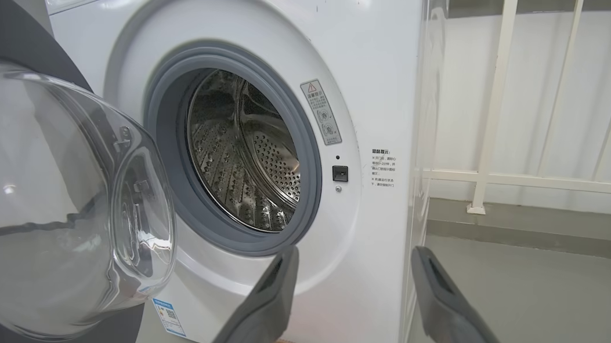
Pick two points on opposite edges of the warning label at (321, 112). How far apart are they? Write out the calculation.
Actual size ≈ 8.3 cm
Edge pixels: (308, 81), (335, 143)
Apparent size = √((335 - 308)² + (143 - 81)²) = 68 px
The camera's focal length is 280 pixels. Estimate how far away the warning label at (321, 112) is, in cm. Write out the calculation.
Depth = focal length · actual size / apparent size = 280 · 8.3 / 68 = 34.2 cm
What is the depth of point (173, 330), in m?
0.687
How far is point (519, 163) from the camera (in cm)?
108.9
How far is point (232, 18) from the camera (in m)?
0.350
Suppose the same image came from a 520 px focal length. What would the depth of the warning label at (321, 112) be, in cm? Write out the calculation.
Depth = focal length · actual size / apparent size = 520 · 8.3 / 68 = 63.5 cm
